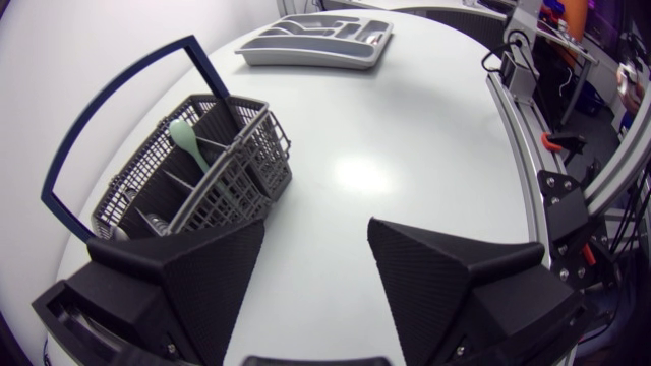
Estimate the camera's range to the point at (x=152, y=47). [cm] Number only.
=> 52.0
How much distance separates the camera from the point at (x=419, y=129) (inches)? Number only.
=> 12.7
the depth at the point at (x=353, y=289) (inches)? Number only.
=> 8.2
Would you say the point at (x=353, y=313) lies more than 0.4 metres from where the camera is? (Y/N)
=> N
